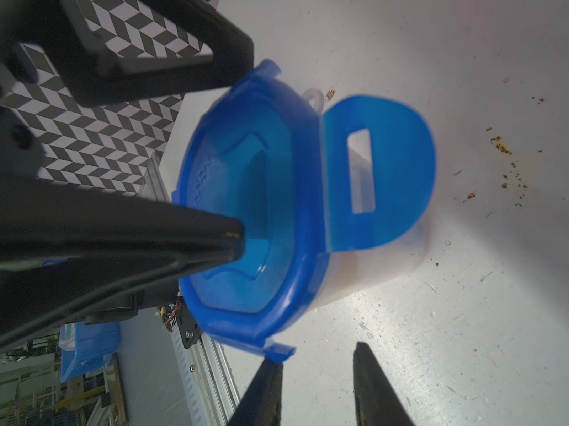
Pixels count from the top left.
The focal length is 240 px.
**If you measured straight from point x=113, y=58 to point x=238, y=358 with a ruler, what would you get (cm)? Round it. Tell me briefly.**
Close to 30 cm.

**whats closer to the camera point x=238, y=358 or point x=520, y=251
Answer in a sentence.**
Point x=520, y=251 sits closer.

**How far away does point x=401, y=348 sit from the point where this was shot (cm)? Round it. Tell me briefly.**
Around 17 cm.

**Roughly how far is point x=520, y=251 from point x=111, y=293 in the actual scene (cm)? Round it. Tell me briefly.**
Straight line: 20 cm.

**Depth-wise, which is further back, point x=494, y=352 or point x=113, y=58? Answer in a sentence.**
Point x=494, y=352 is deeper.

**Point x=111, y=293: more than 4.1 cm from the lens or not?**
Yes.

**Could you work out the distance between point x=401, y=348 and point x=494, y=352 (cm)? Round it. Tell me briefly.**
Estimated: 6 cm.

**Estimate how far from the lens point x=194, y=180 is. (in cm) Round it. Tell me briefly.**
Depth: 11 cm.

